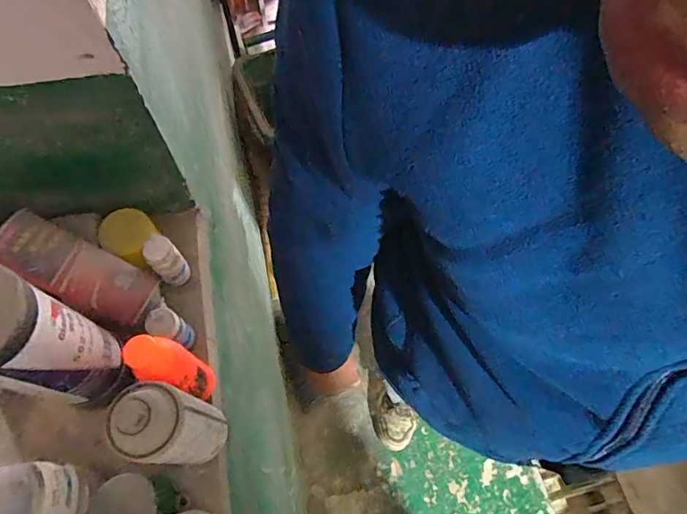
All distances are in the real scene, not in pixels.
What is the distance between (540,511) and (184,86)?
1659 mm

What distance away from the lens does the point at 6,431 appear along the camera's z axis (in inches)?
20.70

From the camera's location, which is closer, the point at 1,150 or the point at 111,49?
the point at 111,49

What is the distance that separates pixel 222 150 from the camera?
1.475 m

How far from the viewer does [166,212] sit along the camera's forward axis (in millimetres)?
611

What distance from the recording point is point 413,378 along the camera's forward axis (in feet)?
1.638

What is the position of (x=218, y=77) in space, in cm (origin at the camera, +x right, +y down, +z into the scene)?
(-38.2, -55.2, 142.2)

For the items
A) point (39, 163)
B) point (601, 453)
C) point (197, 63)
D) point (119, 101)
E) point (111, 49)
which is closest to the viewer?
point (601, 453)

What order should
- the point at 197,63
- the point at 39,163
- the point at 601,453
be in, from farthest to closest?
the point at 197,63, the point at 39,163, the point at 601,453

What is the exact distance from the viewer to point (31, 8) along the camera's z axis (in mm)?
345

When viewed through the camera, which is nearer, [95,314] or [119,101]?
[119,101]

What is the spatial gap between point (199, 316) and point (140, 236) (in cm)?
12.0

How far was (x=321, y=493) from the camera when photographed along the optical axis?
1.401 m

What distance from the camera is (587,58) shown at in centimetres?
17.0

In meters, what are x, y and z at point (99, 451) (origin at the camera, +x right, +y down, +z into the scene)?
(-0.274, 0.219, 0.521)

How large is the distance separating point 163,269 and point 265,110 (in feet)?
3.666

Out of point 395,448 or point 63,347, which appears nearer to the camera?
point 63,347

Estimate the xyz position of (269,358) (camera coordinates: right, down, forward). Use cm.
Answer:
(-16.9, 23.0, 105.4)

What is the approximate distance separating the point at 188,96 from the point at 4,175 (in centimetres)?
96.1

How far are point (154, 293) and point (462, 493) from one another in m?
1.277

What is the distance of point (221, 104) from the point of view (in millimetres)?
1442

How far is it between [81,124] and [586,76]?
1.462 feet

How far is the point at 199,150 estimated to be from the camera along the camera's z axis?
1.410m
